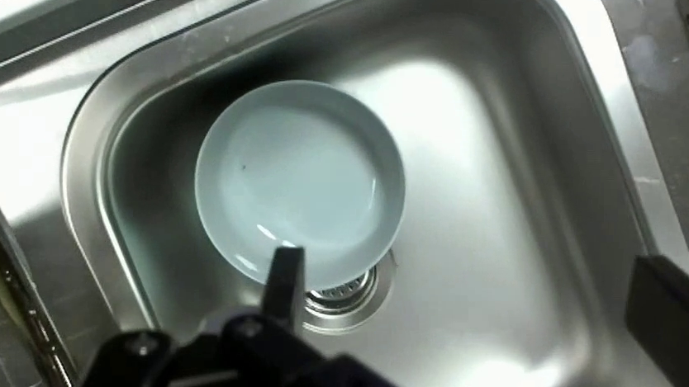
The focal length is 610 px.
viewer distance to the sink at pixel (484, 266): 0.571 m
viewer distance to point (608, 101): 0.409 m
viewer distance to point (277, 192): 0.556 m
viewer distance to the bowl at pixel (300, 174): 0.554 m
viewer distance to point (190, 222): 0.551 m
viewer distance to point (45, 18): 0.357 m
